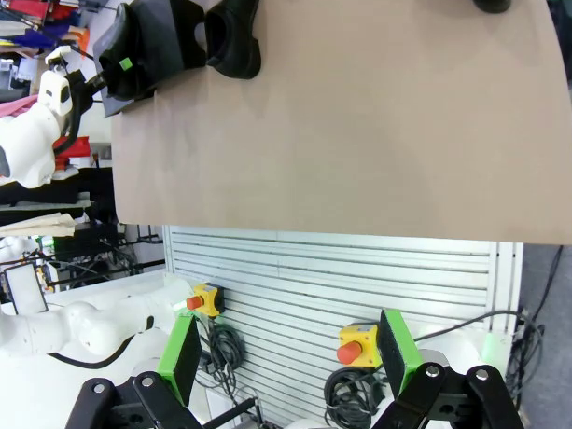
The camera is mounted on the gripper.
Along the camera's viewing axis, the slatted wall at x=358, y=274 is 67cm out.
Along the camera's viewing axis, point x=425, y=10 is 39cm out.
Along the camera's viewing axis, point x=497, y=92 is 35cm out.
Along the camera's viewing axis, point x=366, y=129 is 48cm out.
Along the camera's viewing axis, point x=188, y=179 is 77cm out.
